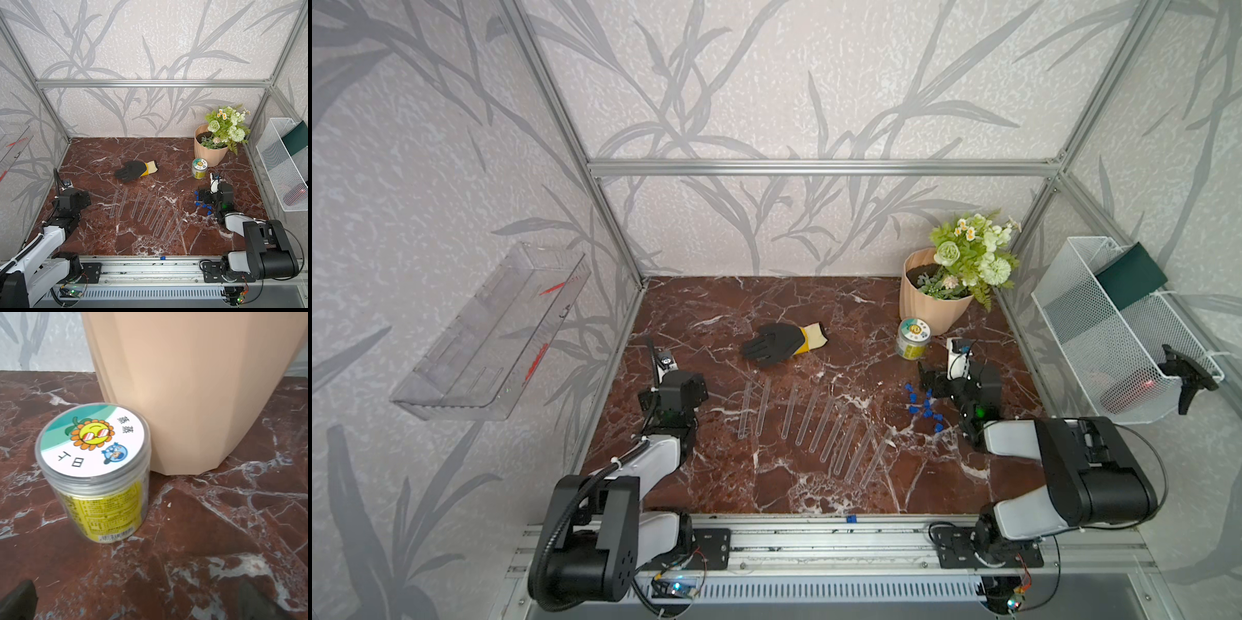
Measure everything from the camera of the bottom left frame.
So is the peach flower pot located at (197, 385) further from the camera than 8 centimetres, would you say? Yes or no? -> Yes.
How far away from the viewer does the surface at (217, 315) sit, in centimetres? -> 11 centimetres.
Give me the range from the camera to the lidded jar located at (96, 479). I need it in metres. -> 0.12 metres.
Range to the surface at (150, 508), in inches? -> 8 inches.
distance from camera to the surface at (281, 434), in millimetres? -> 294 millimetres.
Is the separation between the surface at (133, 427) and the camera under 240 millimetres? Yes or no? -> Yes.
